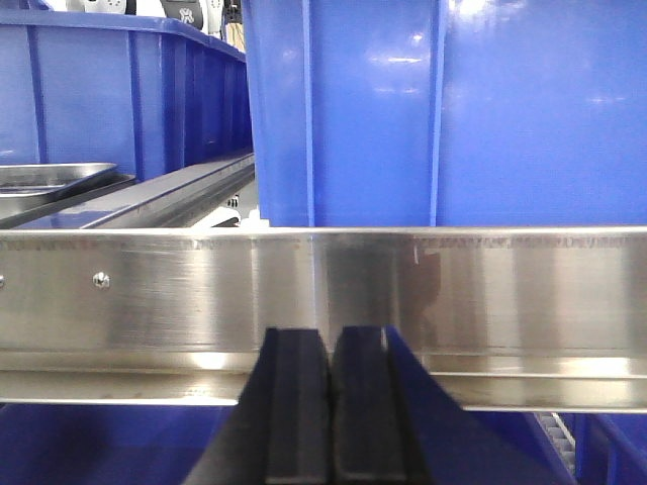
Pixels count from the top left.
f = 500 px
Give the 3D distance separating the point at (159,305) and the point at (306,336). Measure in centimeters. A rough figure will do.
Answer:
17 centimeters
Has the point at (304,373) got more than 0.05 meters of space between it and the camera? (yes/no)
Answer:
yes
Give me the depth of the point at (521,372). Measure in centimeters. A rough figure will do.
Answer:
25 centimeters
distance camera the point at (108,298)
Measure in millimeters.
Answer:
256 millimeters
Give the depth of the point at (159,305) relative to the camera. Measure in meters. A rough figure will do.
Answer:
0.26 meters
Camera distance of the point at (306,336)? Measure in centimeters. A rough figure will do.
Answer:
11 centimeters
